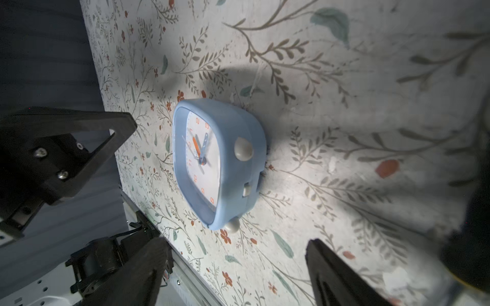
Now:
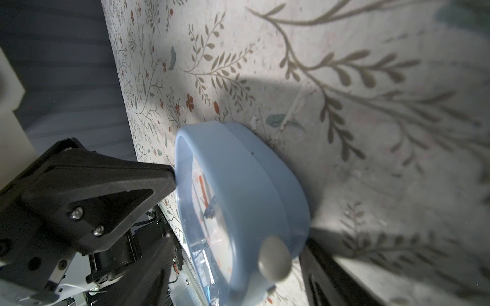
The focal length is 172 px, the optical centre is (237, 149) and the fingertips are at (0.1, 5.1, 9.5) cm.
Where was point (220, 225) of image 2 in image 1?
[210, 164]
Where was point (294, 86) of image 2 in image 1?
[255, 66]
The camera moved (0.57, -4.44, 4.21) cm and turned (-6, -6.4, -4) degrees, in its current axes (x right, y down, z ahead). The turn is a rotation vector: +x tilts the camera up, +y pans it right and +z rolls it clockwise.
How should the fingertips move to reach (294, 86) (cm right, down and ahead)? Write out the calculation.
Match in image 1: (255, 66)
Lens distortion: small, but non-square pixels can throw off triangulation
Estimated depth: about 8.2 cm
Right of the camera = (x - centre x) * depth / focal length = (294 - 237) * 8.2 / 172 = 2.7 cm
Down from the camera = (y - centre y) * depth / focal length = (86 - 149) * 8.2 / 172 = -3.0 cm
From the fingertips = (right, down, depth) - fingertips = (2.7, -3.0, 8.2) - (0.1, 5.1, 9.5) = (2.6, -8.1, -1.3) cm
Between the fingers? no
